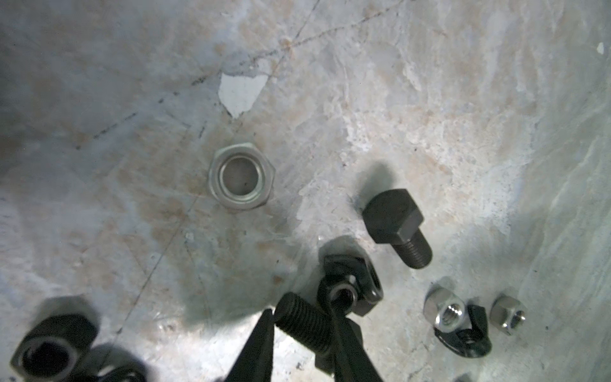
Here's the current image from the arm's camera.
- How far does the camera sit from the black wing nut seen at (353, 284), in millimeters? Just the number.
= 106
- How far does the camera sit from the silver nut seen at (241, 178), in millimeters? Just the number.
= 91
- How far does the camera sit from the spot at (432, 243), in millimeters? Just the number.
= 129
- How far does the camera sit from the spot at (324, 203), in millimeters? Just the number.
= 105
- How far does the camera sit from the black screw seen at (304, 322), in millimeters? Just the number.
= 93
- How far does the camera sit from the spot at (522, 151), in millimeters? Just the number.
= 140
